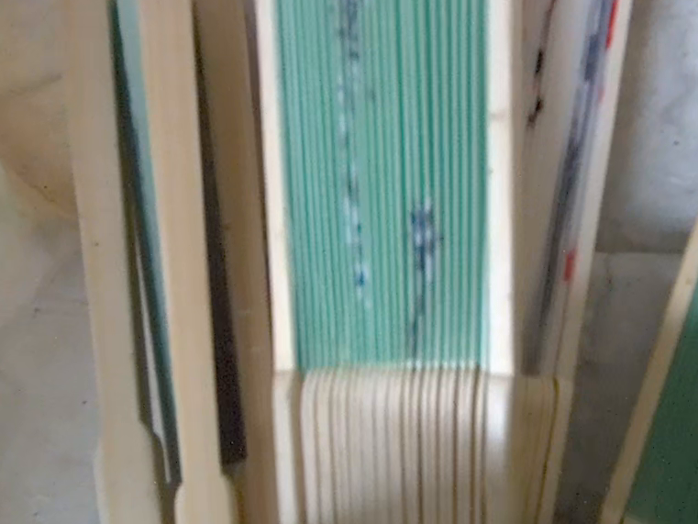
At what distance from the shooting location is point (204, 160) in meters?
0.109

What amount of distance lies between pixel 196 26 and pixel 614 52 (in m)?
0.072

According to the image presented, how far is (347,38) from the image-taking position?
0.260 ft

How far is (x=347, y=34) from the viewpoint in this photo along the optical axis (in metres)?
0.079

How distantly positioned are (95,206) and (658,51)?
0.317 feet

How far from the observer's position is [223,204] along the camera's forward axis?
0.112 metres

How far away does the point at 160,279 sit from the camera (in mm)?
109

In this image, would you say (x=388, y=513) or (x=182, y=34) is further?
(x=182, y=34)

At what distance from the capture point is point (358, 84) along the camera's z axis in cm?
7.9

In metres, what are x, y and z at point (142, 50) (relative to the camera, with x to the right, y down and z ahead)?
(-0.032, -0.032, 0.104)

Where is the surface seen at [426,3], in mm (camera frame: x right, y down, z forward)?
(10, -31, 75)

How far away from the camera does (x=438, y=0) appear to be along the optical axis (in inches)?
2.93

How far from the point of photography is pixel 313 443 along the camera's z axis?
0.084 meters

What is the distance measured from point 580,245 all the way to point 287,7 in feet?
0.174

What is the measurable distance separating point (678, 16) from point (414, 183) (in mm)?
52

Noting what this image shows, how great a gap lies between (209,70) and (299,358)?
0.054 meters

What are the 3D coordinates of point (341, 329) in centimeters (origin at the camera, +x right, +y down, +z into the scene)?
(0.0, 0.8, 8.4)

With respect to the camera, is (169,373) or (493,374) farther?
(169,373)

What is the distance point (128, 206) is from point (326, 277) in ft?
0.145

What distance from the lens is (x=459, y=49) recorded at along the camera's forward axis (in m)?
0.074
